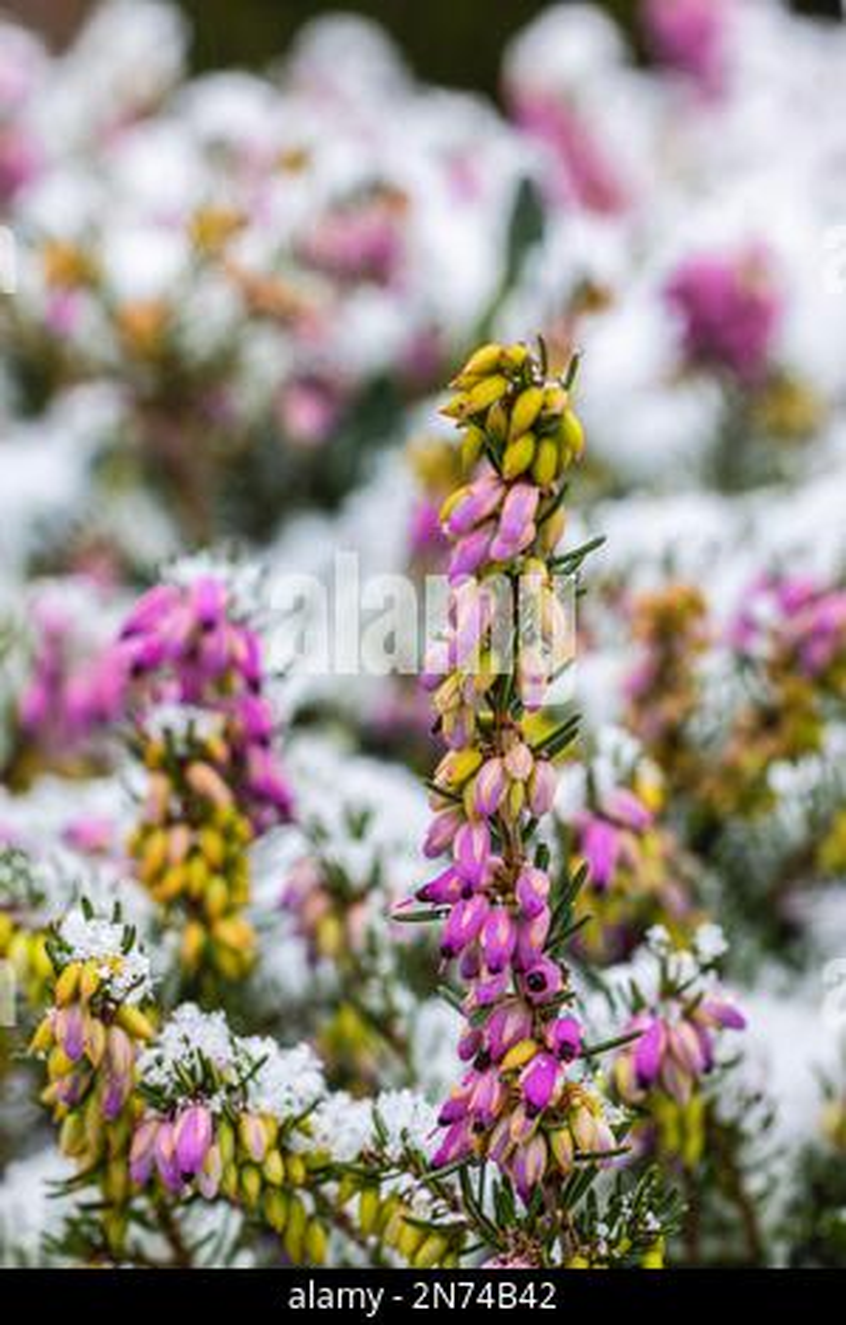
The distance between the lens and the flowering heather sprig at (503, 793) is 9.6 inches.
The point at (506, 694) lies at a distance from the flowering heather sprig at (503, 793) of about 0.4 inches.
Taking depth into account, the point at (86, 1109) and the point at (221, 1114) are 0.6 inches apart.
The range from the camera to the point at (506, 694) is 9.8 inches.
